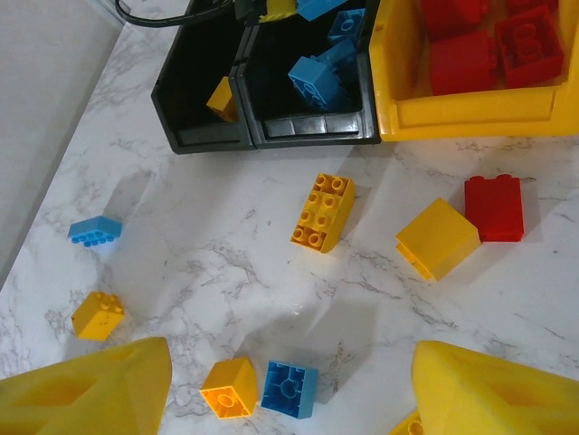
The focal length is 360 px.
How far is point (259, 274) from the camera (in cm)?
31.8
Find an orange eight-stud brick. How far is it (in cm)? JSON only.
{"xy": [322, 211], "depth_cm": 28.4}
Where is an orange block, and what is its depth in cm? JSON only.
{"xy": [437, 237], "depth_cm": 22.0}
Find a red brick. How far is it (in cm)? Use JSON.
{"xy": [494, 207], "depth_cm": 22.3}
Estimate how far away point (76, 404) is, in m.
0.06
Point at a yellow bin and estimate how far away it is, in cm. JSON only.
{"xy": [452, 113], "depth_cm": 23.5}
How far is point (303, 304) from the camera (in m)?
0.29
